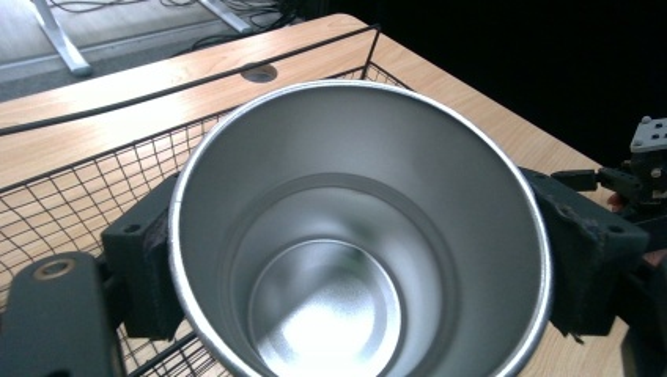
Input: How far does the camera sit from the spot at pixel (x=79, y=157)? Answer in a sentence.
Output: The depth is 32 centimeters.
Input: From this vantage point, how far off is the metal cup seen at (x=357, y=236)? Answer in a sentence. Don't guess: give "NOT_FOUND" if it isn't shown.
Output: I'd estimate 12 centimeters.
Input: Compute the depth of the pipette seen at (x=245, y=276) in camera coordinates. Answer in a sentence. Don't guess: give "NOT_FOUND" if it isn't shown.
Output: NOT_FOUND
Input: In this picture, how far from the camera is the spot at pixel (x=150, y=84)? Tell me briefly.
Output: Approximately 41 centimeters.
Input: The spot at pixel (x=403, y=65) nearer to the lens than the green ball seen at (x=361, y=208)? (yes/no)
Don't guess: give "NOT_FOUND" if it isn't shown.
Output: NOT_FOUND
